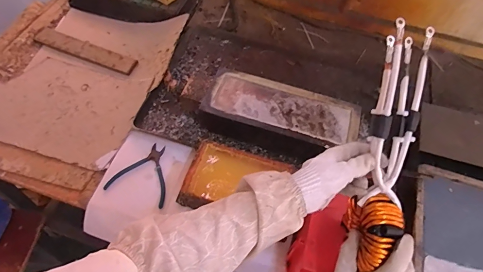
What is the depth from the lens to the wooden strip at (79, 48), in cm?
92.2
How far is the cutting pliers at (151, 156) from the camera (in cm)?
72.5
